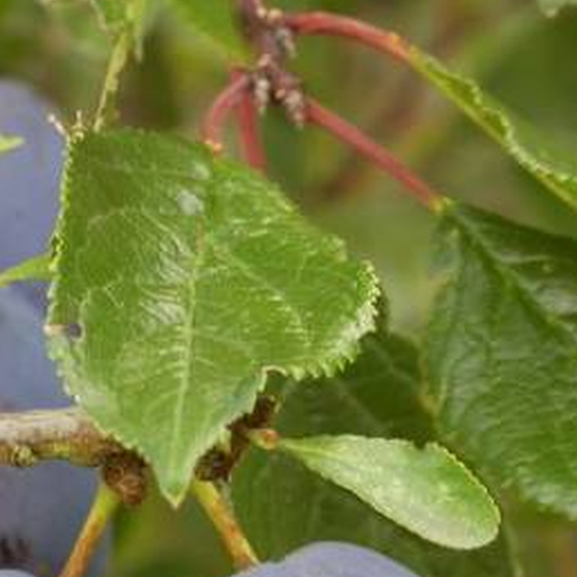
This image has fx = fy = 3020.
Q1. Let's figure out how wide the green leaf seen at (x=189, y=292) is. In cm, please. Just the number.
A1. 2.8

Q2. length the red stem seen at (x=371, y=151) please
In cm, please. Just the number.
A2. 1.8

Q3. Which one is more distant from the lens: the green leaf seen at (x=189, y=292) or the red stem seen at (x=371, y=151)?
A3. red stem

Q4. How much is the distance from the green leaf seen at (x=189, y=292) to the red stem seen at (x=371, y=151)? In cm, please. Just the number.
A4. 5.5

